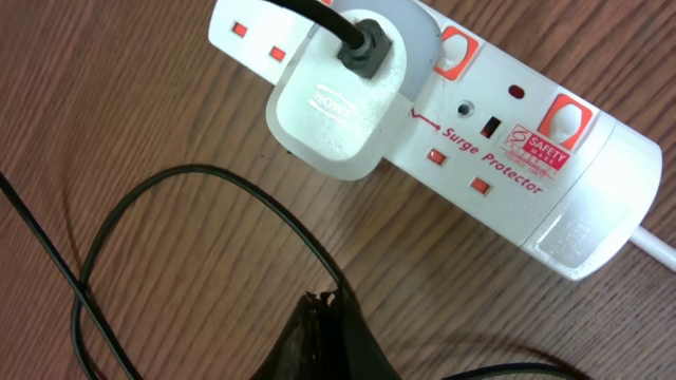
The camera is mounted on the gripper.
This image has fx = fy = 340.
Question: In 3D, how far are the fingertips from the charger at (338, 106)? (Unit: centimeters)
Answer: That's about 7.1 centimeters.

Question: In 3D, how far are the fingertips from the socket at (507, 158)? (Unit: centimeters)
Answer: That's about 9.9 centimeters.

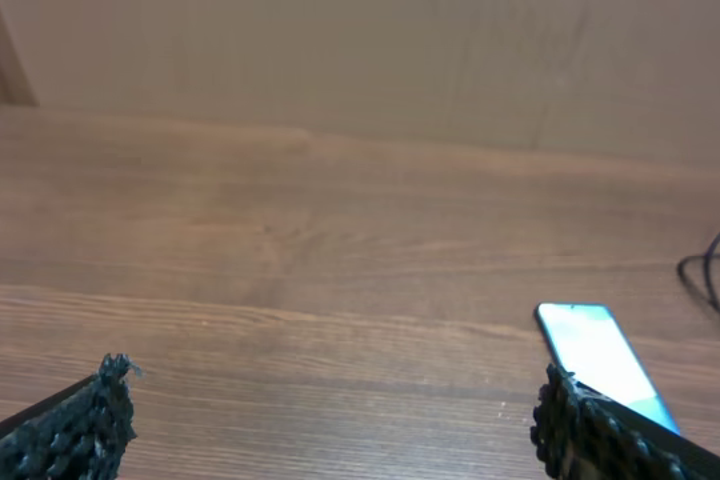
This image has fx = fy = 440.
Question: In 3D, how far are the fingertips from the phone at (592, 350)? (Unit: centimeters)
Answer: That's about 39.4 centimeters.

